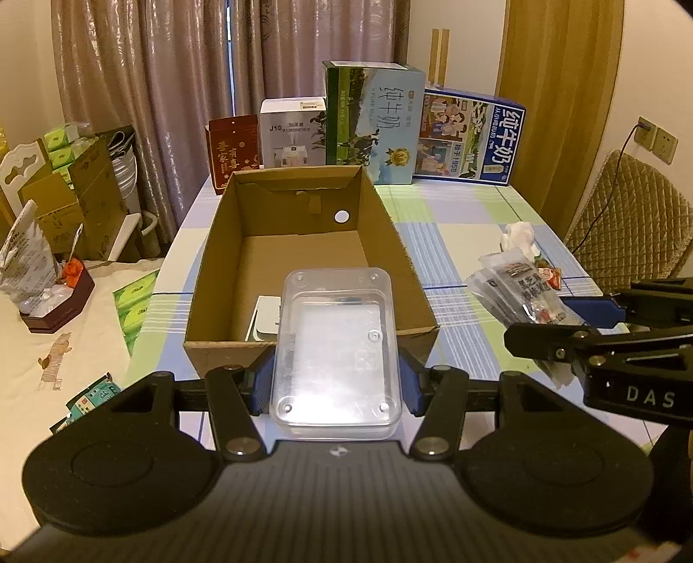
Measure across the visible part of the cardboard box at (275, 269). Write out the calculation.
True size ~ 21.9 cm
Endpoints: (198, 275), (409, 260)
Size in pixels = sqrt((409 - 198)**2 + (275 - 260)**2) = 212 px
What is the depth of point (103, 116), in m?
1.249
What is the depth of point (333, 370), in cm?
12.8
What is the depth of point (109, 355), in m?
0.639
